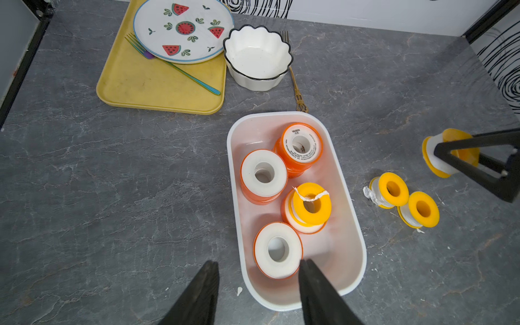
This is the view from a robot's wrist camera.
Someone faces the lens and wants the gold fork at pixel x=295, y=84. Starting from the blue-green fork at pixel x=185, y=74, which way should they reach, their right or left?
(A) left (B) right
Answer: (A)
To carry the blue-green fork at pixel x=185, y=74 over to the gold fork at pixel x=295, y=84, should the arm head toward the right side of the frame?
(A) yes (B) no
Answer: (A)
